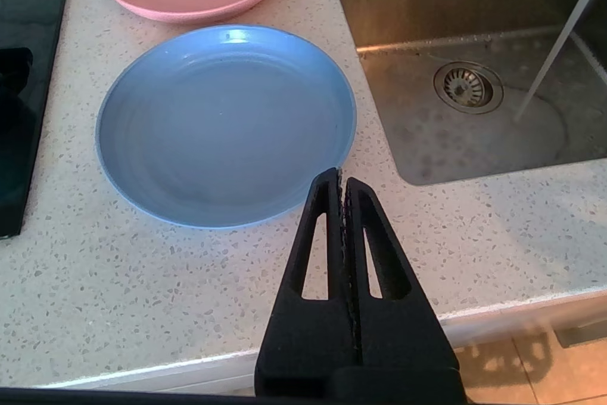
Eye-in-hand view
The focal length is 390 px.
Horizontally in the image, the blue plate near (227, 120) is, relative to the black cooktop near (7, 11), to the right.
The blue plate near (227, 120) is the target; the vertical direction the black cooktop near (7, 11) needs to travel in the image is down.
